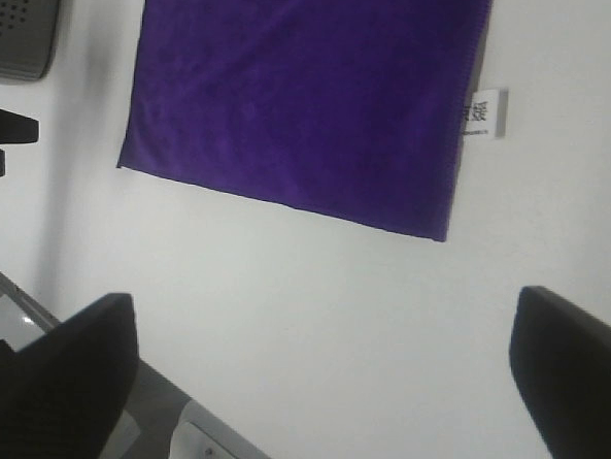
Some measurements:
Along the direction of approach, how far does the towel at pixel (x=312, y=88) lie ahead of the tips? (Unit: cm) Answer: 23.7
